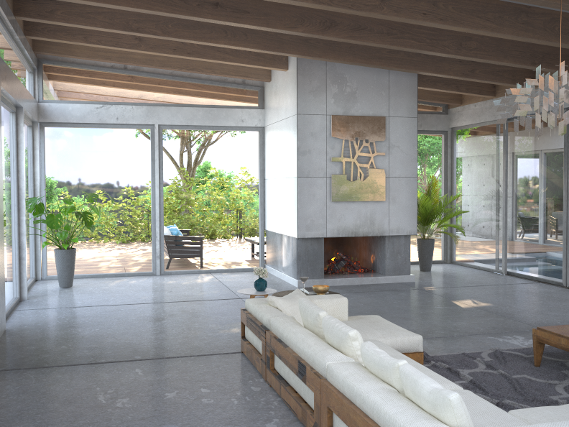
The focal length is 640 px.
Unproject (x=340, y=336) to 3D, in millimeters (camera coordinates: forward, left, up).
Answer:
(4032, -352, -775)

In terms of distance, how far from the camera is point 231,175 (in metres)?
11.7

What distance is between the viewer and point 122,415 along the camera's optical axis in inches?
172

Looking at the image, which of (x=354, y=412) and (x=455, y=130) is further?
(x=455, y=130)

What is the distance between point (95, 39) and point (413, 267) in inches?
278

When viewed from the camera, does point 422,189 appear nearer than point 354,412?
No

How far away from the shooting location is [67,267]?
9.89 meters

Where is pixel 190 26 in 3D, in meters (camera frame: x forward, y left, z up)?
(8.71, 1.28, 2.55)

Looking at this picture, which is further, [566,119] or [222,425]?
[566,119]

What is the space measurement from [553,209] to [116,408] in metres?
7.91

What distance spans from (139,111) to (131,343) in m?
5.81

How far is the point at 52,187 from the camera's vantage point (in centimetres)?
1091

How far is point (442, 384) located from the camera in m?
4.07

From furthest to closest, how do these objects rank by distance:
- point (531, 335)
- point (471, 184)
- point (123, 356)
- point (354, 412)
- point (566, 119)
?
1. point (471, 184)
2. point (531, 335)
3. point (123, 356)
4. point (566, 119)
5. point (354, 412)

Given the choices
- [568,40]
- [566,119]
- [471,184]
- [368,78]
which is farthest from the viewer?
[471,184]

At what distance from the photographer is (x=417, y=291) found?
373 inches

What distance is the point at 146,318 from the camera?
24.9ft

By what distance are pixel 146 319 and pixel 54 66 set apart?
216 inches

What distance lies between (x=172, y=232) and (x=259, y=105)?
9.30ft

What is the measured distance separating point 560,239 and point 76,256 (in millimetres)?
7996

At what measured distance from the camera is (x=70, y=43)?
31.0 feet

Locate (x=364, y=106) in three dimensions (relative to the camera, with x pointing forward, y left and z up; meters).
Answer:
(10.09, -1.27, 1.69)

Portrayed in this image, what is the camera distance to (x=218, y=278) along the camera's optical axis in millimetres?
10931
